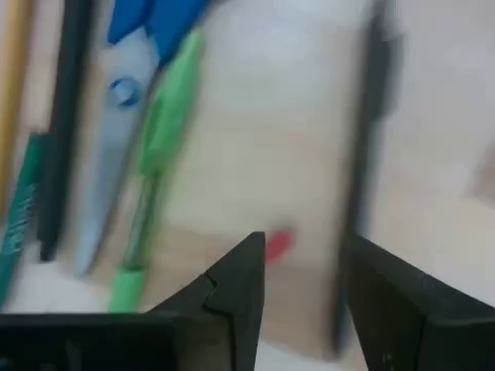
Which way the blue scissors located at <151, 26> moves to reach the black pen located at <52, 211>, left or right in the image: left.
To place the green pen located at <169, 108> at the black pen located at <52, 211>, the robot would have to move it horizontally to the left in the image.
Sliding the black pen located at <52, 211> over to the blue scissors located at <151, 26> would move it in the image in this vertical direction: up.
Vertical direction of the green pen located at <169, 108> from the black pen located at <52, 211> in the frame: up
